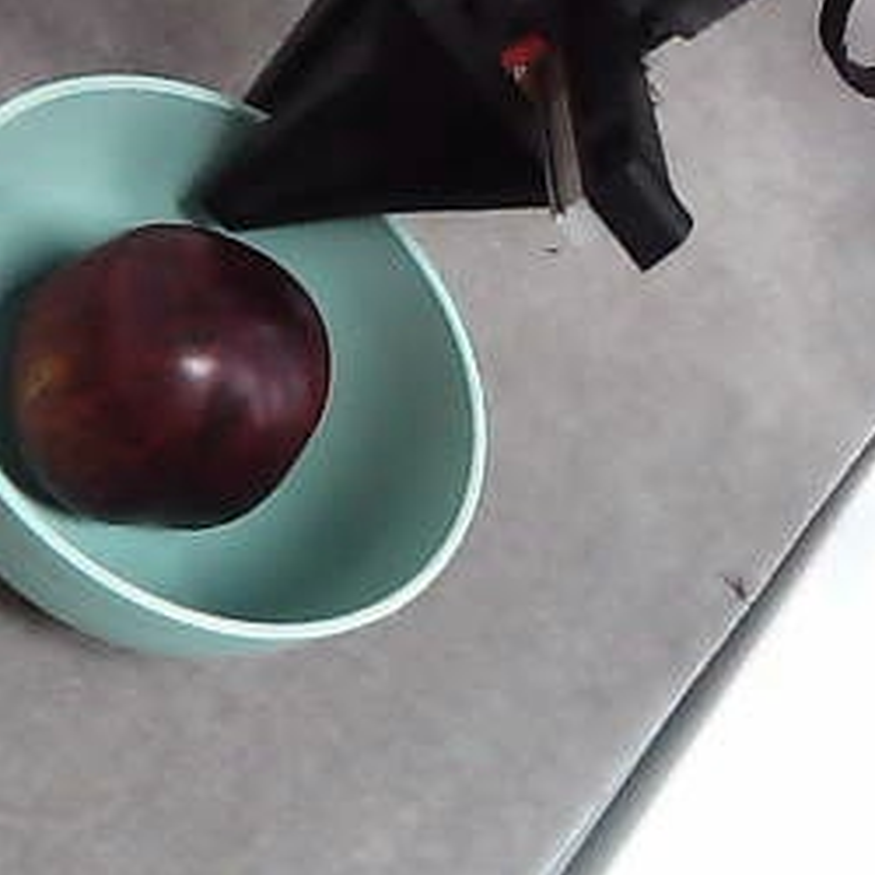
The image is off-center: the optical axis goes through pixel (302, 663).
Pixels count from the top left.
(1) Report x, y, z in centimetres for the apple, relative to the camera, with axes x right, y down, z forward.
Solution: (-2.4, -5.5, 29.2)
